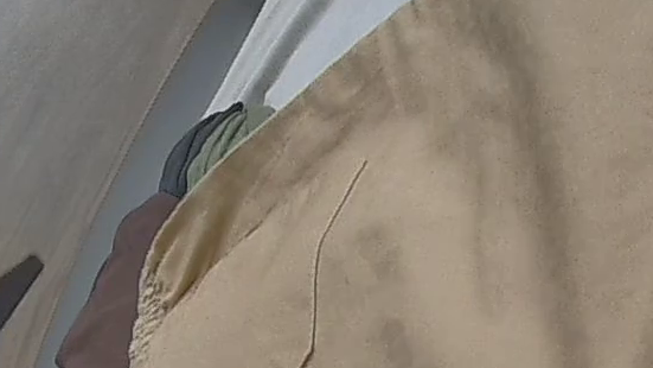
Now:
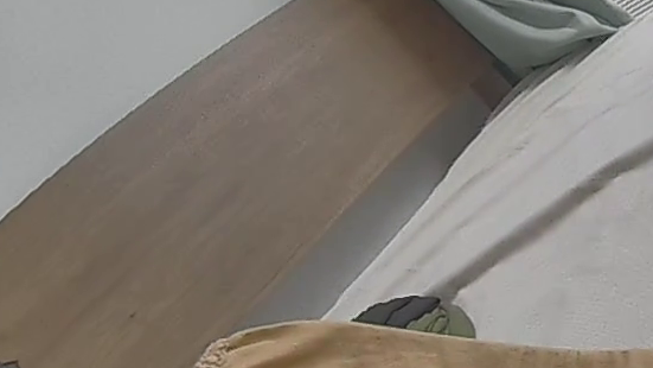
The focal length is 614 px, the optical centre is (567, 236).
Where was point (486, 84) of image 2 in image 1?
out of view
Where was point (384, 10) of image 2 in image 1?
out of view
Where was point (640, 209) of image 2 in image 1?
out of view
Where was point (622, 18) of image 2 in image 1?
out of view
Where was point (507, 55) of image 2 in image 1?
out of view
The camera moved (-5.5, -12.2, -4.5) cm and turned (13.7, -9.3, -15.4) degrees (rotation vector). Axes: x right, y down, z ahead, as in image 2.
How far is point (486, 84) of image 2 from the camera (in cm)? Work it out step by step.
Same point in image 1: out of view, so can't triangulate
Estimated depth ≈ 143.8 cm
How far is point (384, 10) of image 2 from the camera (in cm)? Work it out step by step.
Same point in image 1: out of view, so can't triangulate
Estimated depth ≈ 129.5 cm
